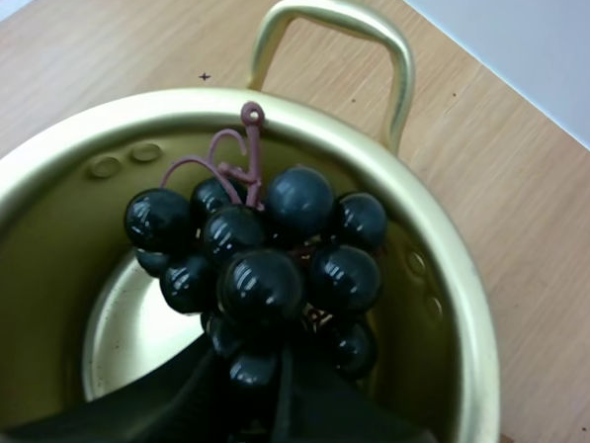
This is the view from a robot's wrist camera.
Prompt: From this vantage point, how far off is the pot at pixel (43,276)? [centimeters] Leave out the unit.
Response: 14

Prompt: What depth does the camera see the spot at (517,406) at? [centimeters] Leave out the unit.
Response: 17

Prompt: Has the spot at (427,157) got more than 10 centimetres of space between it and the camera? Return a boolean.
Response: true

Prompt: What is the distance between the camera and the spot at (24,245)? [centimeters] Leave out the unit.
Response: 12

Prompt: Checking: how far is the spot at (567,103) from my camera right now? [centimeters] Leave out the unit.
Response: 21

